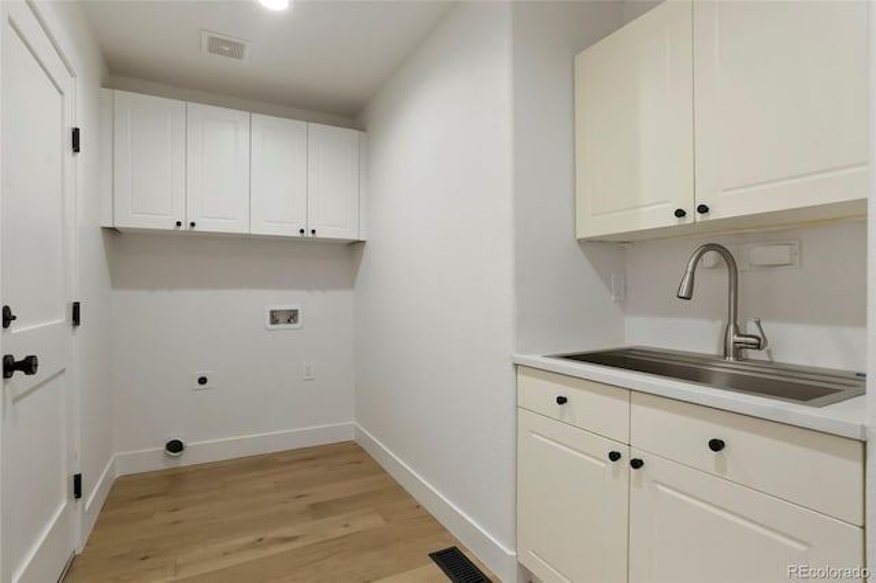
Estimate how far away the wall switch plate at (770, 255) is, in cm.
155.0
